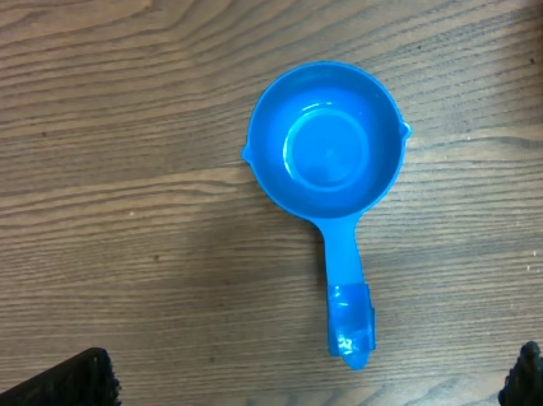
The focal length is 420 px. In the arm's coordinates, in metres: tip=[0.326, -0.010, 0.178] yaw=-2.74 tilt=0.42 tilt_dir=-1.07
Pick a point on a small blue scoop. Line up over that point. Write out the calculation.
Small blue scoop: pixel (329, 148)
Spot straight below the gripper: (327, 277)
Error right in the image ≈ -0.001 m
Error up in the image ≈ 0.077 m
Image right, in the arm's axes = (cos(yaw), sin(yaw)) = (cos(-2.74), sin(-2.74)) = (-0.920, -0.391)
Image up, in the arm's axes = (-sin(yaw), cos(yaw)) = (0.391, -0.920)
Move = error right × image right + error up × image up = -0.001 × (-0.920, -0.391) + 0.077 × (0.391, -0.920) = (0.031, -0.070) m
Goal = tip + move = (0.326, -0.010) + (0.031, -0.070) = (0.357, -0.080) m
Length of the move = √(0.031² + (-0.070)²) = 0.077 m
Lined up already (within 0.02 m)? 0.077 ≥ 0.02, so no
